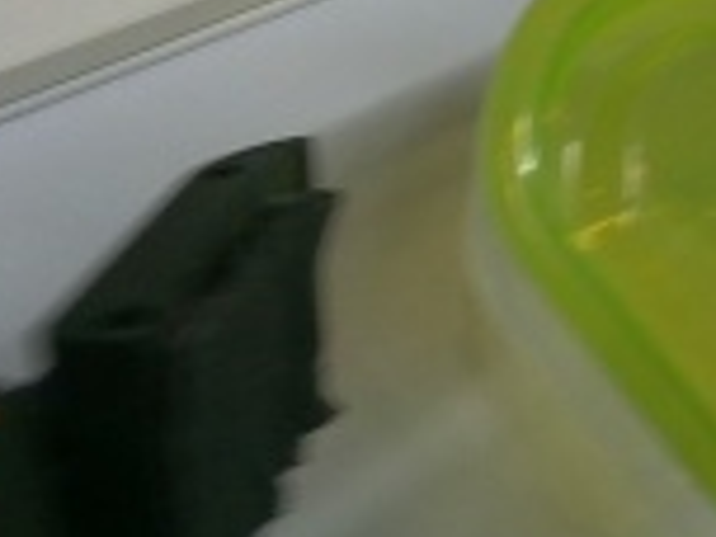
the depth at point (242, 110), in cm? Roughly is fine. around 20 centimeters
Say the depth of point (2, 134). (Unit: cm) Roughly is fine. around 19 centimeters
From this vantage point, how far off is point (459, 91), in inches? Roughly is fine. around 8 inches
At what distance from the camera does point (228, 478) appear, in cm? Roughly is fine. around 8 centimeters
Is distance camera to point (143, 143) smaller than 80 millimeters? no
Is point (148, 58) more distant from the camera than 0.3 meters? no
